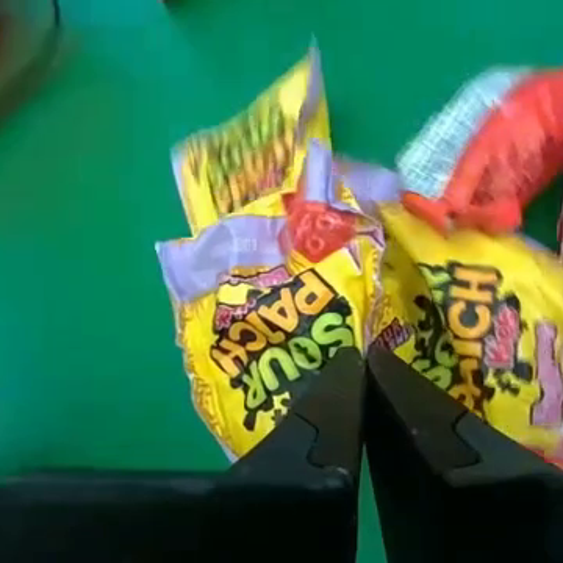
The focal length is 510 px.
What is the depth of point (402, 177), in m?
0.148
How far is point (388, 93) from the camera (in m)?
0.180
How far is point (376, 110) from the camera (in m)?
0.179
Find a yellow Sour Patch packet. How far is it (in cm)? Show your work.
Pixel: (240, 158)
Opposite edges: (183, 205), (326, 101)
Span in pixels = √((326 - 183)² + (205 - 101)²) = 177 px
Physical span ≈ 6.0 cm
Depth = focal length × physical span / span in pixels = 510 × 6.0 / 177 = 17.3 cm
